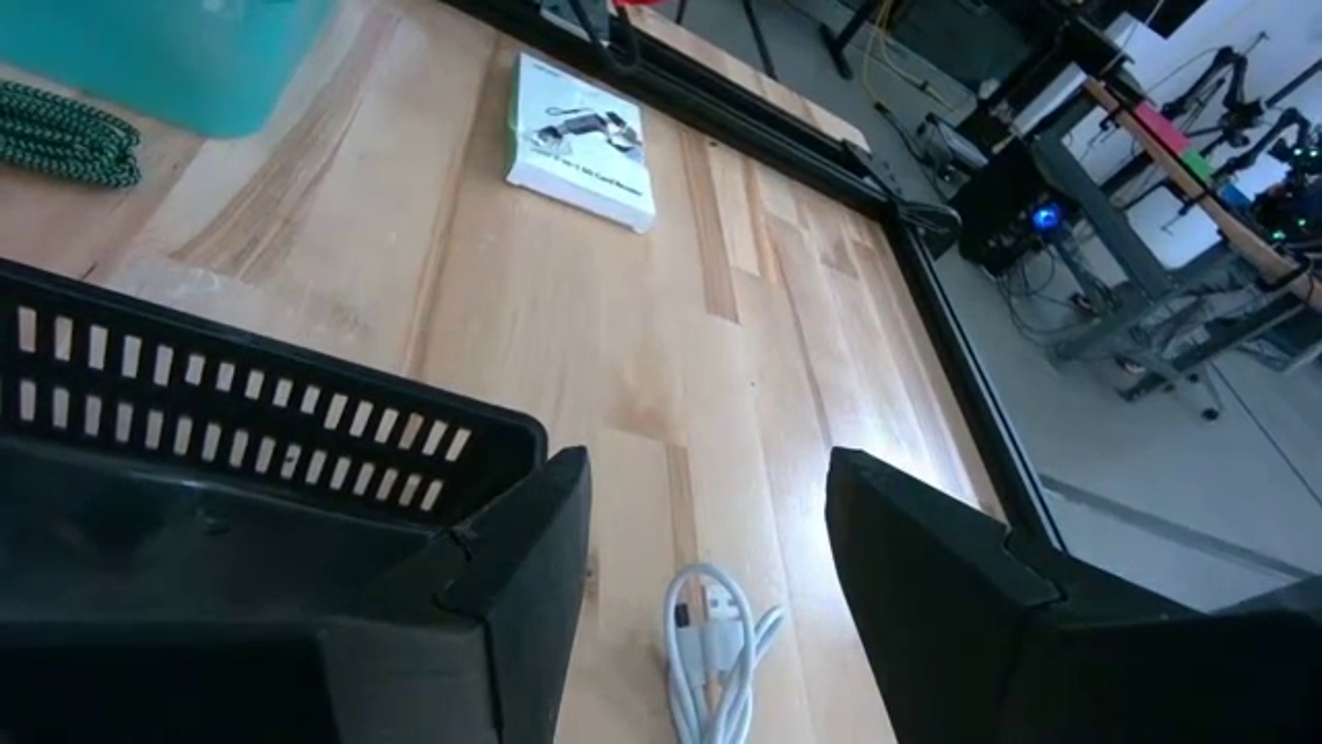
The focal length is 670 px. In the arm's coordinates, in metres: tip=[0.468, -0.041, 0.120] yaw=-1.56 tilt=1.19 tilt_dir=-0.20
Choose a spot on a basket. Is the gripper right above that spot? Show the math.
Basket: pixel (145, 383)
Going straight down, the gripper lands at: (481, 716)
Offset right in the image ≈ -0.109 m
Offset up in the image ≈ 0.052 m
Image right, in the arm's axes = (cos(yaw), sin(yaw)) = (cos(-1.56), sin(-1.56)) = (0.011, -1.000)
Image up, in the arm's axes = (-sin(yaw), cos(yaw)) = (1.000, 0.011)
Move = offset right · image right + offset up · image up = -0.109 · (0.011, -1.000) + 0.052 · (1.000, 0.011) = (0.051, 0.110) m
New position = tip + move = (0.468, -0.041) + (0.051, 0.110) = (0.519, 0.069) m
Length of the move = √(0.051² + 0.110²) = 0.121 m
Lined up (within 0.02 m)? 0.121 ≥ 0.02, so no
